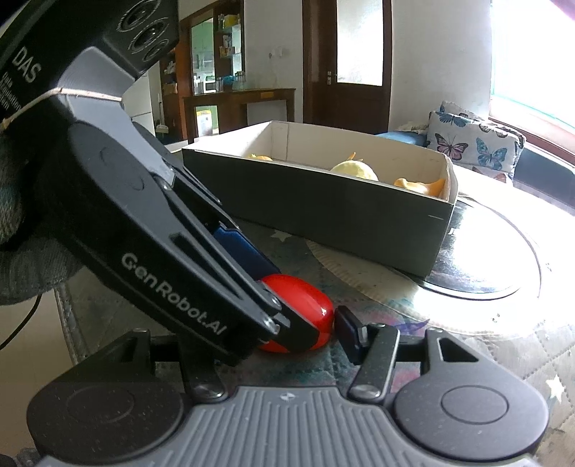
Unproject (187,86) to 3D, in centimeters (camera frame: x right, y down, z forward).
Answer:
(-159.0, -258.6, 342.7)

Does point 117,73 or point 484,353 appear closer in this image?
point 117,73

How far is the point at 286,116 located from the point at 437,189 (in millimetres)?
2525

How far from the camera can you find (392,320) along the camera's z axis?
168 millimetres

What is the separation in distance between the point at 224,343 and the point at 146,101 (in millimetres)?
4330

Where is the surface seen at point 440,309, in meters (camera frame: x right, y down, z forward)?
(0.115, 0.045, 0.175)

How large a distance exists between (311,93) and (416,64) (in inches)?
41.50

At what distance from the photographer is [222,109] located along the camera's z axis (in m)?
2.663

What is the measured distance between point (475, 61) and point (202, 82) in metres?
3.834

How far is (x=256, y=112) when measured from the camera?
102.31 inches

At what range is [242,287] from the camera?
0.087 metres

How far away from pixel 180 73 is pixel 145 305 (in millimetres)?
4494

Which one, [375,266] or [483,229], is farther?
[483,229]

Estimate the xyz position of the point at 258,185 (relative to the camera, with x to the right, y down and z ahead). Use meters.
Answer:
(-0.027, -0.059, 0.239)

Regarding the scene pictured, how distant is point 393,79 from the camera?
1.618 meters

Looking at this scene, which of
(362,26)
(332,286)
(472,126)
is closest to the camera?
(332,286)

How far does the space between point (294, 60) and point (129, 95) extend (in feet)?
8.327

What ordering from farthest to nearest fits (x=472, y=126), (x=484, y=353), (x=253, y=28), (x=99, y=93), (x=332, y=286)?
1. (x=253, y=28)
2. (x=472, y=126)
3. (x=332, y=286)
4. (x=484, y=353)
5. (x=99, y=93)

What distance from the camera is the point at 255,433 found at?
42 millimetres

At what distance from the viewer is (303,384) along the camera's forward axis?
13.5 centimetres

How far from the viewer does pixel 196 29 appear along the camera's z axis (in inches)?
110.83

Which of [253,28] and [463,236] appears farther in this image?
[253,28]

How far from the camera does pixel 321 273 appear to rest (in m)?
0.211
